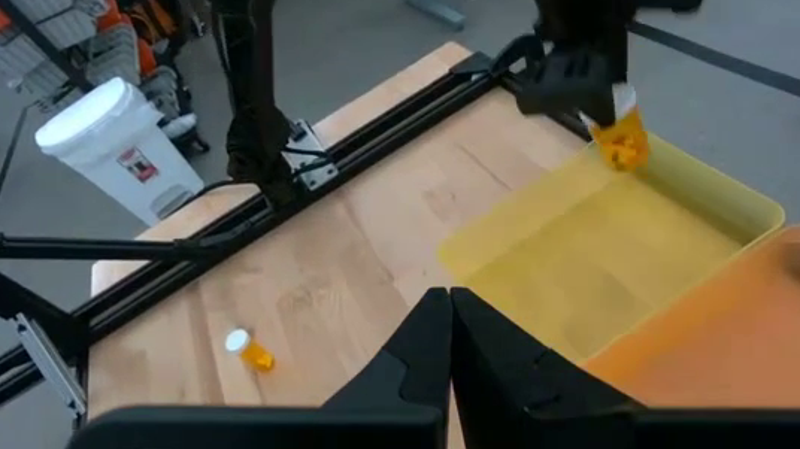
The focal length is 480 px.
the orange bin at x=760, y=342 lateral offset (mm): right: 286
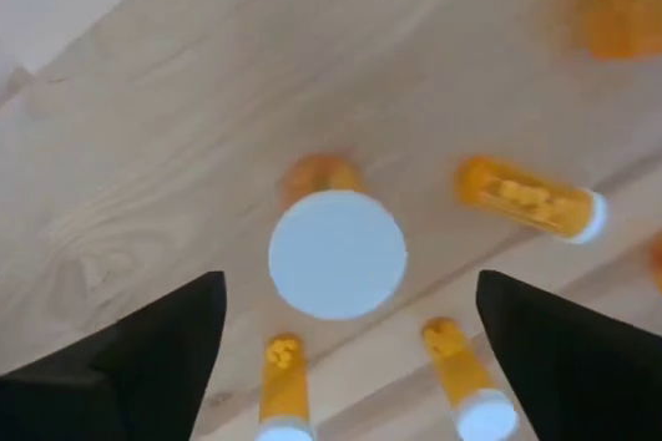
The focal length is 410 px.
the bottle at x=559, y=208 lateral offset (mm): right: 99
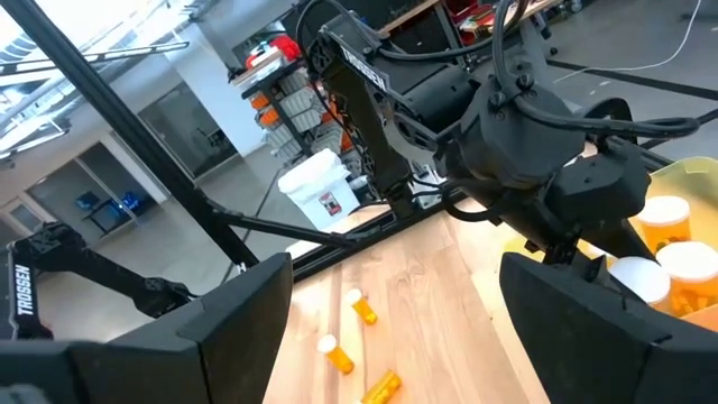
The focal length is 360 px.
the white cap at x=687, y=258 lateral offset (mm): right: 291
